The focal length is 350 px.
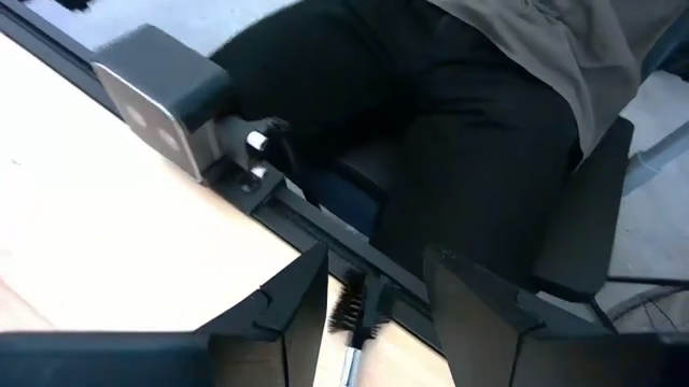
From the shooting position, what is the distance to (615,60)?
425 mm

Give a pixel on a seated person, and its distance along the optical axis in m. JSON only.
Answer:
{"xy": [463, 129], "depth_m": 0.399}

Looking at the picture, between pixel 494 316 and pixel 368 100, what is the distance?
0.399 metres

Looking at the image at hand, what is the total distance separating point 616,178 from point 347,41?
16.53 inches

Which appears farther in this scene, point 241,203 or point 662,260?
point 662,260

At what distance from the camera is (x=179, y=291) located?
0.136 m

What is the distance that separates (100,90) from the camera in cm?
17.4

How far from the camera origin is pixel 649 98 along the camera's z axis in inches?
54.59

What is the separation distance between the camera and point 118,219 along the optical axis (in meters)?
0.147

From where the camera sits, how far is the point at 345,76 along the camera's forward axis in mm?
417

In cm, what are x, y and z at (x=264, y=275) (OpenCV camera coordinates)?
(-3.4, 3.2, 14.1)

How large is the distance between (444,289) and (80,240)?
0.145 meters

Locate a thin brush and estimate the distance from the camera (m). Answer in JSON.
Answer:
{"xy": [350, 315], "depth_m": 0.136}

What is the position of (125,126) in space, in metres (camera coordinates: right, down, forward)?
(-0.107, -0.034, 0.167)

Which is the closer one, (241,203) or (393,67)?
(241,203)

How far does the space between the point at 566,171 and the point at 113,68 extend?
0.462 metres

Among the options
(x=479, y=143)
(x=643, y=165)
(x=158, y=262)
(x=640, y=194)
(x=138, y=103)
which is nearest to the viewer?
(x=138, y=103)

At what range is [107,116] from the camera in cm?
16.9

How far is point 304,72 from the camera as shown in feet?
1.328
